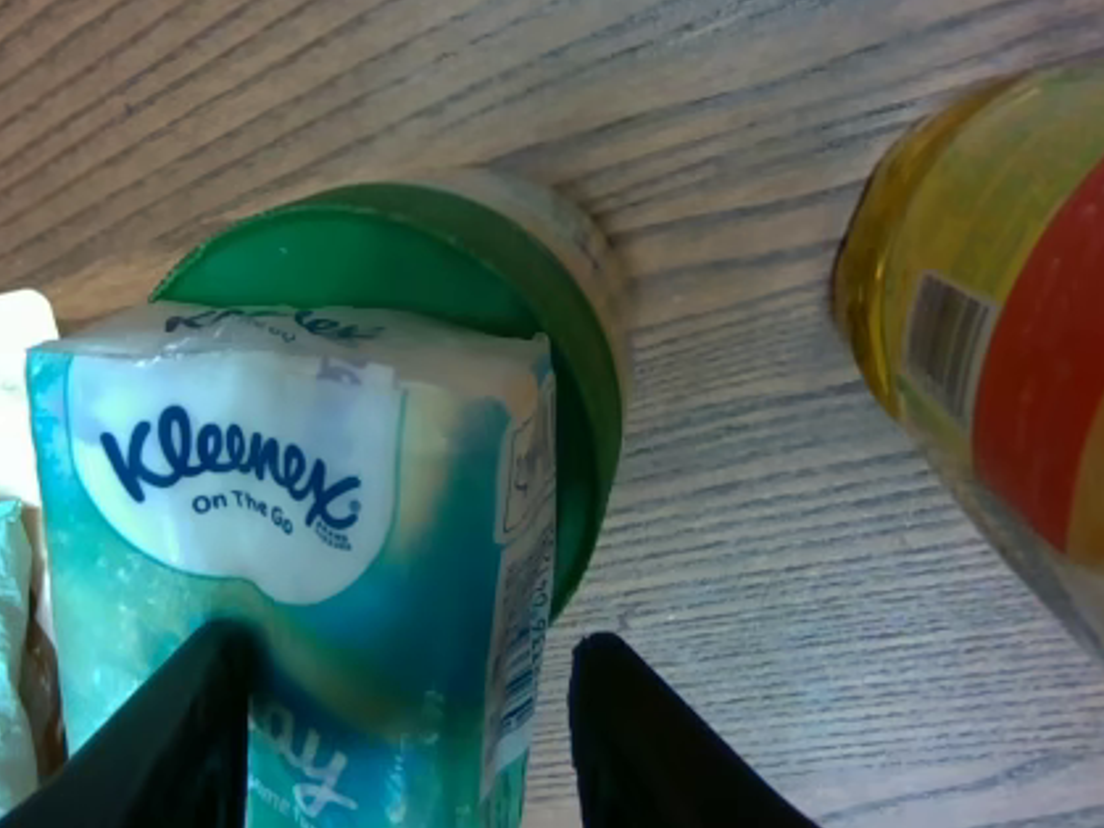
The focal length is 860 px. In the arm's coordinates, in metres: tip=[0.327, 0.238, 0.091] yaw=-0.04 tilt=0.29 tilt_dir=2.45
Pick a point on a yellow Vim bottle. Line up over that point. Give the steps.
Yellow Vim bottle: pixel (1063, 309)
Where the gripper would land: (433, 674)
Offset right in the image ≈ 0.058 m
Offset up in the image ≈ 0.043 m
Image right, in the arm's axes = (cos(yaw), sin(yaw)) = (cos(-0.04), sin(-0.04)) = (0.999, -0.040)
Image up, in the arm's axes = (-sin(yaw), cos(yaw)) = (0.040, 0.999)
Move = offset right × image right + offset up × image up = 0.058 × (0.999, -0.040) + 0.043 × (0.040, 0.999) = (0.060, 0.041) m
Goal = tip + move = (0.327, 0.238) + (0.060, 0.041) = (0.387, 0.279) m
Length of the move = √(0.060² + 0.041²) = 0.073 m
Lined up already (within 0.02 m)? 0.073 ≥ 0.02, so no
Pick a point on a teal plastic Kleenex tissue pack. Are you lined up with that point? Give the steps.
Teal plastic Kleenex tissue pack: pixel (301, 483)
Where the gripper would land: (433, 674)
Offset right in the image ≈ -0.010 m
Offset up in the image ≈ 0.027 m
Image right, in the arm's axes = (cos(yaw), sin(yaw)) = (cos(-0.04), sin(-0.04)) = (0.999, -0.040)
Image up, in the arm's axes = (-sin(yaw), cos(yaw)) = (0.040, 0.999)
Move = offset right × image right + offset up × image up = -0.010 × (0.999, -0.040) + 0.027 × (0.040, 0.999) = (-0.009, 0.027) m
Goal = tip + move = (0.327, 0.238) + (-0.009, 0.027) = (0.318, 0.265) m
Length of the move = √((-0.009)² + 0.027²) = 0.028 m
Lined up (within 0.02 m)? 0.028 ≥ 0.02, so no
